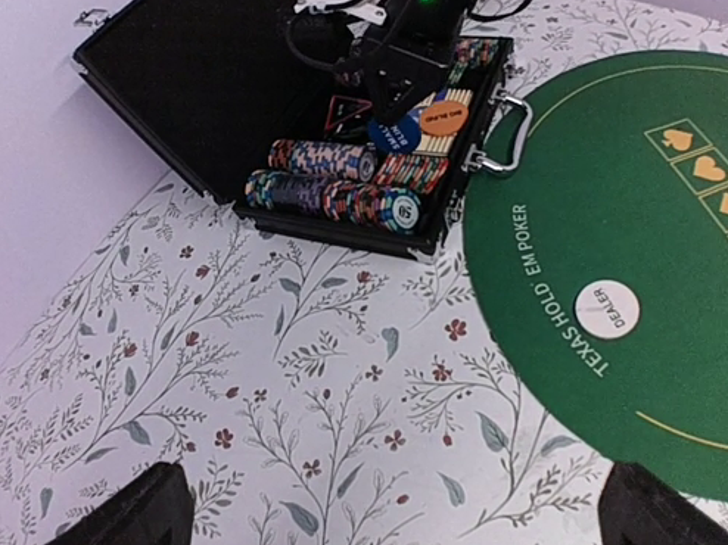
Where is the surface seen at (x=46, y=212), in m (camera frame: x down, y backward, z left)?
(-0.062, -0.490, 0.361)

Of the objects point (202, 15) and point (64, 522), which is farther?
point (202, 15)

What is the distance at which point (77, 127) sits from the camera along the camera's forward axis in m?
0.48

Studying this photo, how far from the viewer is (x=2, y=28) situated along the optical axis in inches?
14.47

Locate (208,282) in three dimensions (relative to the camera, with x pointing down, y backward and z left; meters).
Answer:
(0.010, -0.467, 0.149)

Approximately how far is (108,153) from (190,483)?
0.38m

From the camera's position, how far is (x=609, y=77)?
18.41 inches

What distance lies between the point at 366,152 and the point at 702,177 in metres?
0.31

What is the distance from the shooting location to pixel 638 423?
0.28 meters

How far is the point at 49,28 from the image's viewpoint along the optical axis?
15.98 inches

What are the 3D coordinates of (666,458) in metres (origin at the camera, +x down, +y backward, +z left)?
(0.121, -0.264, -0.189)

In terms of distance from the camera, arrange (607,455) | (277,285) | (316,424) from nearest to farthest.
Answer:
(607,455), (316,424), (277,285)

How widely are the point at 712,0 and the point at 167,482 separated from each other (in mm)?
796

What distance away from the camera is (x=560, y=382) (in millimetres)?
317

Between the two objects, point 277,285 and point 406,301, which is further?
point 277,285

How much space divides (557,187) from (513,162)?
46mm

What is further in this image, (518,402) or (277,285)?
(277,285)

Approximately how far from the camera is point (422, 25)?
0.32 meters

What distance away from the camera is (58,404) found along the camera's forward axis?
43.7cm

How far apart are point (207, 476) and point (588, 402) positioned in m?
0.28

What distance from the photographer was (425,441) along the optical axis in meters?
0.33

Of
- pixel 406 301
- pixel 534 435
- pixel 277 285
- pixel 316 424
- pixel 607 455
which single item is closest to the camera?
pixel 607 455

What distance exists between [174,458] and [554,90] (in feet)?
1.66
